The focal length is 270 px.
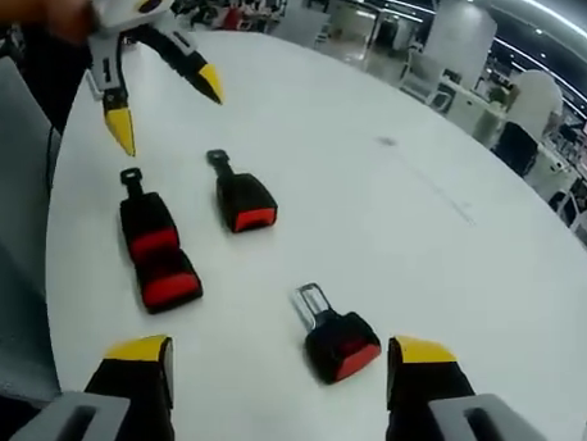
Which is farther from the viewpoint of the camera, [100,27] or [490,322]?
[490,322]

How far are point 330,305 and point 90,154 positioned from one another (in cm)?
39.8

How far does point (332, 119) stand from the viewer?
0.579 meters

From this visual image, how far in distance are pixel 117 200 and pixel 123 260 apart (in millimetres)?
95

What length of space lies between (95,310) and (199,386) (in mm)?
113

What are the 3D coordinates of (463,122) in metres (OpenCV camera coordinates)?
(2.287, -1.312, 2.960)

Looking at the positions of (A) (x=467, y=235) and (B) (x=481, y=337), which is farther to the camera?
(A) (x=467, y=235)

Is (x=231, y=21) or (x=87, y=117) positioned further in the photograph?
(x=231, y=21)

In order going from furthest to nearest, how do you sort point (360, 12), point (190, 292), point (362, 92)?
point (360, 12)
point (362, 92)
point (190, 292)

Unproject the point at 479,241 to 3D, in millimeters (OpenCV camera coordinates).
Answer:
(339, 34, 408)

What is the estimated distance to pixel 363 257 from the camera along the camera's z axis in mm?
308

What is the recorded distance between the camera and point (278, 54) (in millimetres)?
1041

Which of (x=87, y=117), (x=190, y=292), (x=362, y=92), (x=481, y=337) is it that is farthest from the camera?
(x=362, y=92)

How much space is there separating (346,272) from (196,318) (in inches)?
6.29

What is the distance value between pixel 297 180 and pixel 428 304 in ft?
0.789

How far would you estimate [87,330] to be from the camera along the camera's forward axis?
166mm

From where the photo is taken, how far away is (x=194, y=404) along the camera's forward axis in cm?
15.4

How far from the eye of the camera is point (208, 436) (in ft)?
0.456

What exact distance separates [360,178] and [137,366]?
41.6 cm

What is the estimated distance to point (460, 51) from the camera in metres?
3.150

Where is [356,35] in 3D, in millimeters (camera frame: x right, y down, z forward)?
(1314, -3610, 4336)

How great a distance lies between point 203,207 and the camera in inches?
11.97

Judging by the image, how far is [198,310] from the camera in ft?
0.696
